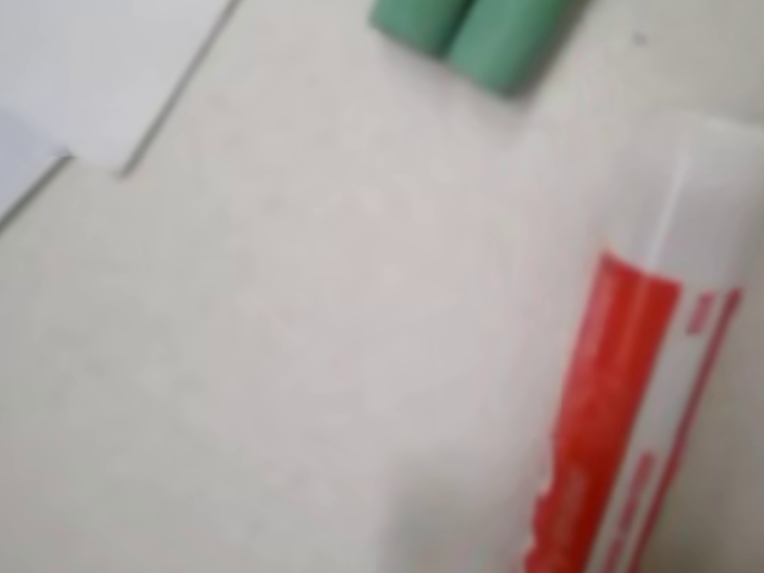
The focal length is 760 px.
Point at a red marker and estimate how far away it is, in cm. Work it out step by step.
Pixel: (663, 296)
Edges: (554, 444), (670, 478)
Size in pixels = sqrt((670 - 554)^2 + (478 - 444)^2) = 121 px
Actual size: about 1.5 cm
Distance = focal length * actual size / size in pixels = 760 * 1.5 / 121 = 9.4 cm
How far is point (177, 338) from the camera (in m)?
0.107
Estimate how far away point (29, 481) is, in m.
0.115
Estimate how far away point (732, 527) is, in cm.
12.0
